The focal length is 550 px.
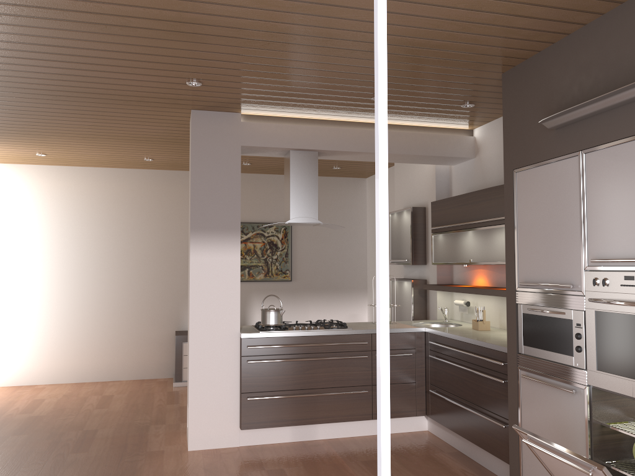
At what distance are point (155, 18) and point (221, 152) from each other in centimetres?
173

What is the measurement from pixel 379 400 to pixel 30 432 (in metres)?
4.69

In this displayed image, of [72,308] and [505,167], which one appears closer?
[505,167]

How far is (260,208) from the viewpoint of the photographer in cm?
750

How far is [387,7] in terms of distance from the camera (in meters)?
2.68

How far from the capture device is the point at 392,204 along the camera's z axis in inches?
275

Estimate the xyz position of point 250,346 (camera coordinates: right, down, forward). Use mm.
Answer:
(-532, 860, 4345)

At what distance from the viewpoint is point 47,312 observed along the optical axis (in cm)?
677

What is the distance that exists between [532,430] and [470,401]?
0.76 m

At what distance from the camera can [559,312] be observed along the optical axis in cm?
304

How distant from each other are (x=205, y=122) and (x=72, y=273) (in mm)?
3509

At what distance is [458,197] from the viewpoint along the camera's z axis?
4.72 m

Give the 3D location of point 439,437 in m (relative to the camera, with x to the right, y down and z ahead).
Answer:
(1.02, 1.66, 4.59)

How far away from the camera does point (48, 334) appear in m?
6.76

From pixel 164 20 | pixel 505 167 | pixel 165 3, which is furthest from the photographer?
pixel 505 167

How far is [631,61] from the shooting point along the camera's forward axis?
2590 millimetres

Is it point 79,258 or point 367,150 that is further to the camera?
point 79,258

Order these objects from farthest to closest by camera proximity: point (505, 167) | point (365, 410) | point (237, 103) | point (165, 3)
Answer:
1. point (365, 410)
2. point (237, 103)
3. point (505, 167)
4. point (165, 3)

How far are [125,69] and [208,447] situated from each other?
287 cm

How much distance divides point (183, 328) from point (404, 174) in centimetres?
345

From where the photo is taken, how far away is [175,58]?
334cm

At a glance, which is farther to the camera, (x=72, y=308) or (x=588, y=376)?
(x=72, y=308)

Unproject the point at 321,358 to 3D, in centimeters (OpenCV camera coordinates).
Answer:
(3, 98, 448)
